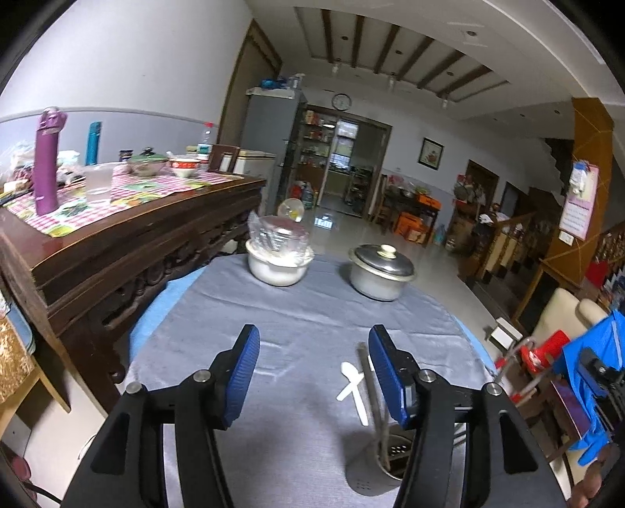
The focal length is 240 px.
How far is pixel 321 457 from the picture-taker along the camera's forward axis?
0.254 meters

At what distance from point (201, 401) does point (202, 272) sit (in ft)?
1.893

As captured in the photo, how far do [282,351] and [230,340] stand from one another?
9.9 centimetres

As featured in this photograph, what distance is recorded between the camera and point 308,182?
439.8cm

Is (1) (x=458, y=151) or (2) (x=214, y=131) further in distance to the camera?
(1) (x=458, y=151)

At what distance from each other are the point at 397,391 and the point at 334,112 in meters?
4.971

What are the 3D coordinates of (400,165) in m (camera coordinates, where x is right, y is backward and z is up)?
(1.774, -4.255, 2.045)

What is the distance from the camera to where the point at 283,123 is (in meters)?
2.553

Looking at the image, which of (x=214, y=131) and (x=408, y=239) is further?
(x=408, y=239)

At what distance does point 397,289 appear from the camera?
0.668 meters

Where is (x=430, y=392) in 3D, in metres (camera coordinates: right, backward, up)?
(0.038, -0.062, -0.040)

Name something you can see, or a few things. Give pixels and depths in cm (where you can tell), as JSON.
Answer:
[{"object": "teal bottle", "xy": [93, 143]}, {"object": "lidded metal pot", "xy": [381, 274], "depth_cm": 62.9}, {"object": "purple bottle", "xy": [46, 160]}, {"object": "round table", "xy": [305, 313], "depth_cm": 55.2}, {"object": "white bowl", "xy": [277, 270], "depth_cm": 58.7}, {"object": "metal utensil holder", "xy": [377, 467]}]

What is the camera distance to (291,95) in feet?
7.846

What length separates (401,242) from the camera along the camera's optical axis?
3.863 meters

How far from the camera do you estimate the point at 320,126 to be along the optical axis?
4.204 metres

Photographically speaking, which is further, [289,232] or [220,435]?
[289,232]

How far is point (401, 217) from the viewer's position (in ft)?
13.848

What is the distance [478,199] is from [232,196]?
17.986 ft
